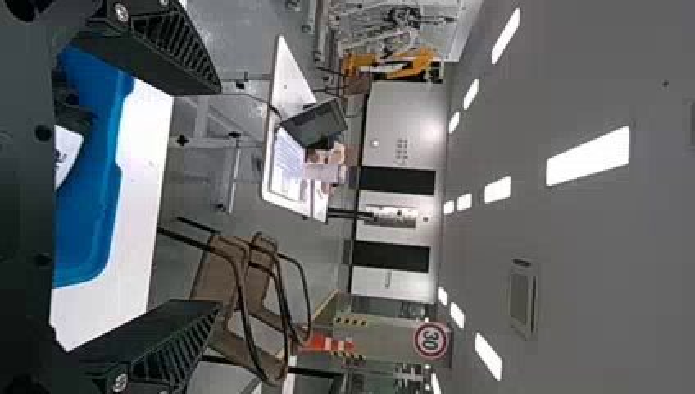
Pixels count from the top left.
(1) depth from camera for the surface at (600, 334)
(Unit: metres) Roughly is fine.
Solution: The camera is 2.66 metres from the surface at (600, 334).
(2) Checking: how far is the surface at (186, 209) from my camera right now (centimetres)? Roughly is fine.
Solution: The camera is 199 centimetres from the surface at (186, 209).
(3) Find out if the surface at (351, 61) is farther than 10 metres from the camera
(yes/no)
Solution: No.
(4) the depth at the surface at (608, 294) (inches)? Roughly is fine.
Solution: Close to 102 inches.
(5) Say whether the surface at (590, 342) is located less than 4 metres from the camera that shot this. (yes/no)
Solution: Yes.
